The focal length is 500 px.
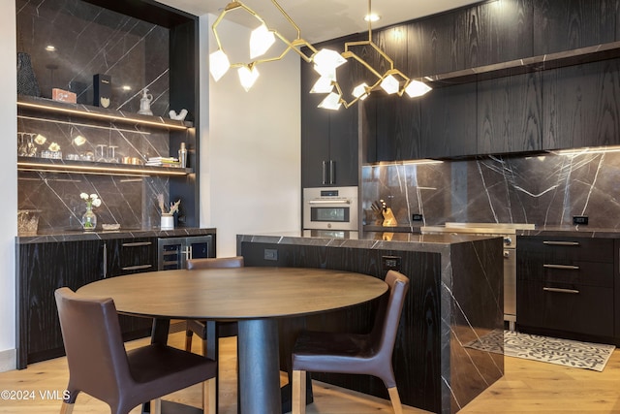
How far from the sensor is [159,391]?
5.65 ft

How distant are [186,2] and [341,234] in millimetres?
2498

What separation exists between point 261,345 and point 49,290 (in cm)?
214

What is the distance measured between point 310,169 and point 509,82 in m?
2.11

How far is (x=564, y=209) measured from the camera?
171 inches

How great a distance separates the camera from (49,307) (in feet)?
11.0

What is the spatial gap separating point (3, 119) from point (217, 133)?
5.69ft

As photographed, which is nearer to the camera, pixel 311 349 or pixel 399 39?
pixel 311 349

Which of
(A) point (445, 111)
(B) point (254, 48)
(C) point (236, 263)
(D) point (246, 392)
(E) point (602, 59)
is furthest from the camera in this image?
(A) point (445, 111)

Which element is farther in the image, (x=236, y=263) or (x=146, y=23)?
(x=146, y=23)

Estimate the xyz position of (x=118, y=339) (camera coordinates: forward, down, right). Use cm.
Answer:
(162, 43, -62)

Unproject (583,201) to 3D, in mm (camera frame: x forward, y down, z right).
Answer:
(4242, -49, 2318)

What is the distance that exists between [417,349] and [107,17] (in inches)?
151

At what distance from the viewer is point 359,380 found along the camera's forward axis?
277 cm

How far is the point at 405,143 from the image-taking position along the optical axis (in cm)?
495

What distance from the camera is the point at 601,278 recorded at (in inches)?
144

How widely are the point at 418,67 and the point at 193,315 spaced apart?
3.55m

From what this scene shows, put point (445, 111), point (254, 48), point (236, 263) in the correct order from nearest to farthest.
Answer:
1. point (254, 48)
2. point (236, 263)
3. point (445, 111)

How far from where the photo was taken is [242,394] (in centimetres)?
186

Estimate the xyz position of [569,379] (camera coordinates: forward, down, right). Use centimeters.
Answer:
(294, 101, 152)

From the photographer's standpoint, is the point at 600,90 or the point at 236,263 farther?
the point at 600,90

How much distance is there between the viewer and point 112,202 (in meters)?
4.41

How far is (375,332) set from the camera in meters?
2.25
